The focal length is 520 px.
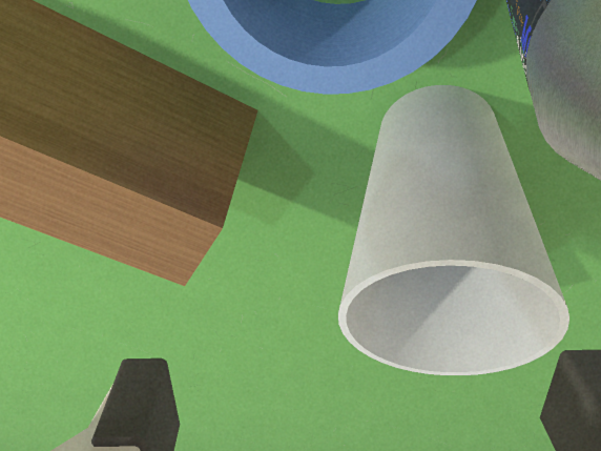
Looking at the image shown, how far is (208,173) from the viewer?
233 mm

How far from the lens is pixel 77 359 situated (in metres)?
0.555

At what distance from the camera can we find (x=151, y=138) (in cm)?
22.9

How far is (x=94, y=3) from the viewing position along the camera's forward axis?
0.239 metres

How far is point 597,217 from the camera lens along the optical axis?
29.9cm

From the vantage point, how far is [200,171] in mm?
232

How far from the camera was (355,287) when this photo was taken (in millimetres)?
185

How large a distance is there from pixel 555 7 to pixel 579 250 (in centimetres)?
24.3

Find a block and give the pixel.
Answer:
[92,136]

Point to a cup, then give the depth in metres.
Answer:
[449, 219], 0.180 metres

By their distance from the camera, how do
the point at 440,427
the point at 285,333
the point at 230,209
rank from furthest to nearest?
the point at 440,427 > the point at 285,333 > the point at 230,209

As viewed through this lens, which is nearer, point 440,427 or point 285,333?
point 285,333

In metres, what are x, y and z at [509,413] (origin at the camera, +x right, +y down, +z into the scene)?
(0.204, 0.184, 0.515)

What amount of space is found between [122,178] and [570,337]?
1.147 feet

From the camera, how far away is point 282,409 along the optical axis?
0.586 metres

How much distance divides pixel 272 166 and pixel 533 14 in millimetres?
190

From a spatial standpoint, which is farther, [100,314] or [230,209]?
[100,314]

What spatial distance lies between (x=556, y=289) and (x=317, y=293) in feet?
0.780

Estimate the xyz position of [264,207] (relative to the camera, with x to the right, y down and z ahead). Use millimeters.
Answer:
(-23, -11, 331)
